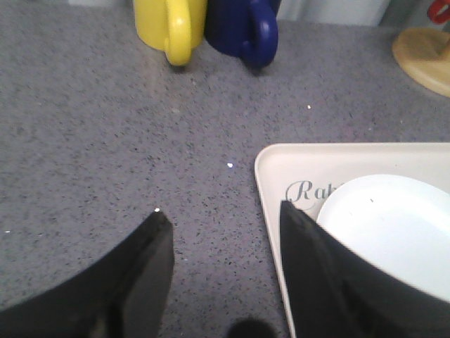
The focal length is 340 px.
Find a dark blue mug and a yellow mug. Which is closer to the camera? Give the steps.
Dark blue mug: at (241, 29), depth: about 41.7 cm
Yellow mug: at (169, 24), depth: about 37.3 cm
Comparison: 37.3 < 41.7
Closer to the camera: yellow mug
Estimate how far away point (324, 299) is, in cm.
8.5
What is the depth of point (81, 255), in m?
0.262
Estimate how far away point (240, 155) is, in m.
0.352
